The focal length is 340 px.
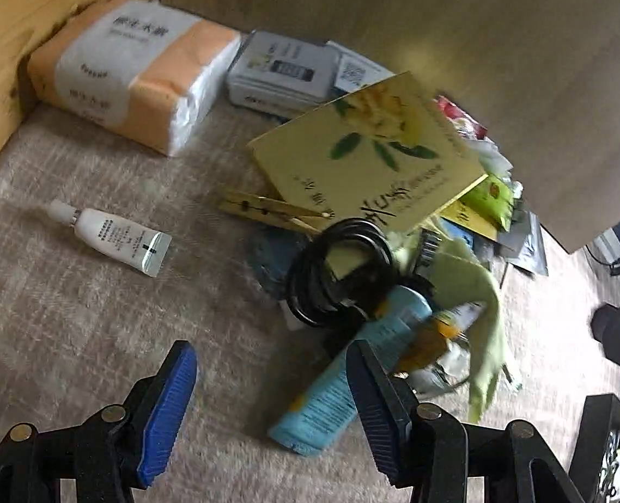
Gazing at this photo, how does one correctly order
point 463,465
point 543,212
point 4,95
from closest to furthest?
point 463,465
point 4,95
point 543,212

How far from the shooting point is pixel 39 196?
0.131 m

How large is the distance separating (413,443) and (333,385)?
8.4 cm

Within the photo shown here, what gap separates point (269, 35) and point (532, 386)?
367 mm

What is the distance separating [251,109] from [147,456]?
7.77 inches

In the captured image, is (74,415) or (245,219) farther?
(245,219)

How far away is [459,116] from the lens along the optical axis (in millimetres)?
249

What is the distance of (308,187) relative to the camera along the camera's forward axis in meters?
0.169

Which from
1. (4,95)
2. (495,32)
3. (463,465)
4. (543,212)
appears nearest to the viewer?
(463,465)

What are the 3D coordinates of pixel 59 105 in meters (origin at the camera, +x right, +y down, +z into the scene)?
(-0.139, -0.085, 0.139)

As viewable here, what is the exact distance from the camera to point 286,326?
0.557 feet

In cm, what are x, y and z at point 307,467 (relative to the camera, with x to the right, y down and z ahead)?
(0.2, 11.3, 15.1)

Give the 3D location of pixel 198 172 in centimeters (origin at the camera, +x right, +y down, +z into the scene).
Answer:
(-6.0, -4.3, 17.4)

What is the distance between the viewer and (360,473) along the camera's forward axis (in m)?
0.162

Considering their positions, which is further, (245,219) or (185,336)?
(245,219)

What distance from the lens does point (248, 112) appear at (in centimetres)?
19.9

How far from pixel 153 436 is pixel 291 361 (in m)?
0.103

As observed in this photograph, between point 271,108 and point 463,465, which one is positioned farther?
point 271,108

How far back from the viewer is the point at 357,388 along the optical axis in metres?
0.101

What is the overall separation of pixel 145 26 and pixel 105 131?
64mm

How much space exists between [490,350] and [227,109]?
214 millimetres

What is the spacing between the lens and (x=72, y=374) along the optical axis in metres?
0.118

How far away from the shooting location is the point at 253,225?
178mm
